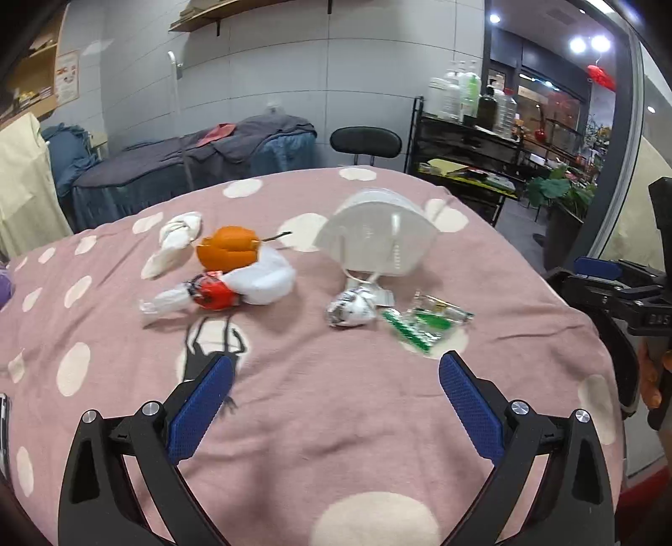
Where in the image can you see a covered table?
(189, 167)

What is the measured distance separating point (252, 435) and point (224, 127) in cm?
91.1

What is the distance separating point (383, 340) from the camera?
0.719 feet

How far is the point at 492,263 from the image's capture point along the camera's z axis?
0.872 feet

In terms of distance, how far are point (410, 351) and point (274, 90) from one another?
142.9 centimetres

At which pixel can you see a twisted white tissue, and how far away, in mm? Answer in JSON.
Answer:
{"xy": [176, 239], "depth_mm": 278}

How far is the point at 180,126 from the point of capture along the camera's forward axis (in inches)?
50.94

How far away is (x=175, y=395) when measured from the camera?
2.84 inches

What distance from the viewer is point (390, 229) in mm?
236

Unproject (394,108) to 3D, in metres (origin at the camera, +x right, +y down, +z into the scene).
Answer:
(0.268, -0.820, 1.001)

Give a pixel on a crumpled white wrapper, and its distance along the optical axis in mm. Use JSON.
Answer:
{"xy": [350, 308], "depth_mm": 222}

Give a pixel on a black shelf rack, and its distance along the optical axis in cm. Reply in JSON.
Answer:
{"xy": [470, 155], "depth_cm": 67.9}

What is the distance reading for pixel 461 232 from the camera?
0.30 meters

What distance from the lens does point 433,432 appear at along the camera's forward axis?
0.429ft

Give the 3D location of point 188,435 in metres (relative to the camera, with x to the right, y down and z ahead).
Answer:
(-0.049, 0.051, 0.064)

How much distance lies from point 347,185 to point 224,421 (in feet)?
1.16

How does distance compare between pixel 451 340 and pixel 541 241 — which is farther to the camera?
pixel 541 241

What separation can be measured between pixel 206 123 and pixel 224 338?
167.2 cm

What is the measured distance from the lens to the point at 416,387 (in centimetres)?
16.2

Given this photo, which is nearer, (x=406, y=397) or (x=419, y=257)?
(x=406, y=397)

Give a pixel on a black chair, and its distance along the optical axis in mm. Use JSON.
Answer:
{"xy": [365, 142], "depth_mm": 976}

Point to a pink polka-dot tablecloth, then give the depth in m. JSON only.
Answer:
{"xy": [318, 412], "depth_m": 0.145}

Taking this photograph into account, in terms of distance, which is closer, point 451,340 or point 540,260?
point 451,340
